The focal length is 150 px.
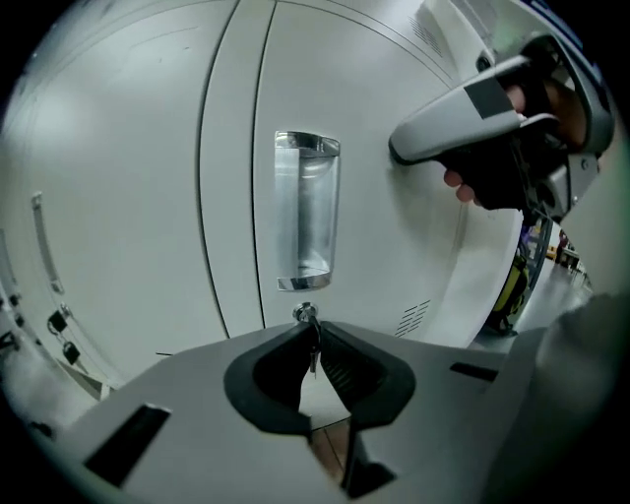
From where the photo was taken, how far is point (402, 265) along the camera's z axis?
0.496ft

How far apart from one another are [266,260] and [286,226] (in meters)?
0.028

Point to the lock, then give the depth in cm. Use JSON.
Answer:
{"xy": [305, 314], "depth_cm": 13.5}

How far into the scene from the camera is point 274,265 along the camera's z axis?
10.7cm

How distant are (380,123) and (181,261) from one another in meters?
0.187

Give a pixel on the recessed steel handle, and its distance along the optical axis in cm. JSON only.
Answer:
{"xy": [305, 211], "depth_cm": 10.2}

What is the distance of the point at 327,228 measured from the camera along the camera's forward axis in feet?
0.363

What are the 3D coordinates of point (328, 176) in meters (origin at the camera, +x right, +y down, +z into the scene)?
(0.010, -0.052, 0.099)

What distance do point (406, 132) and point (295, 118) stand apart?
0.069m

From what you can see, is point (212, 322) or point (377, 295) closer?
point (212, 322)

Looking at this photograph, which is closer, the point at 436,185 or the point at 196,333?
the point at 196,333

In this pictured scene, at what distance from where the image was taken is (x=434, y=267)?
0.580 feet

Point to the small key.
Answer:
[313, 364]

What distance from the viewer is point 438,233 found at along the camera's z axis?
15.9 centimetres

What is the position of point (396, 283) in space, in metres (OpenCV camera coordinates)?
(0.094, 0.040, 0.158)

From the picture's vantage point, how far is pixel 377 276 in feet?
0.470

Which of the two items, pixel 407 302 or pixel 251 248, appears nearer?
pixel 251 248

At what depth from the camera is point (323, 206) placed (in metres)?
0.104

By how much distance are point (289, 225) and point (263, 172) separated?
0.039 m

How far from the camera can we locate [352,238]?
0.120 metres
